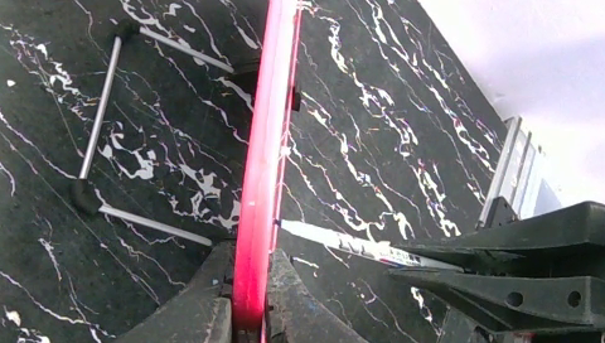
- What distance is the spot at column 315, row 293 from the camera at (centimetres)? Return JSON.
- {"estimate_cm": 45.0}
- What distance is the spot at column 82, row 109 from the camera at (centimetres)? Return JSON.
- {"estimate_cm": 35.8}
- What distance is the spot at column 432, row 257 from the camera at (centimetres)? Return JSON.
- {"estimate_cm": 34.1}
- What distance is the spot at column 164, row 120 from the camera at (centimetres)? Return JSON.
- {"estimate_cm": 40.3}
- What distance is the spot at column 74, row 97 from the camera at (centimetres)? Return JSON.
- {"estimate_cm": 35.8}
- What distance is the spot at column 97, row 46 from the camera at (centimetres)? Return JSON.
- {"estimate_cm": 38.4}
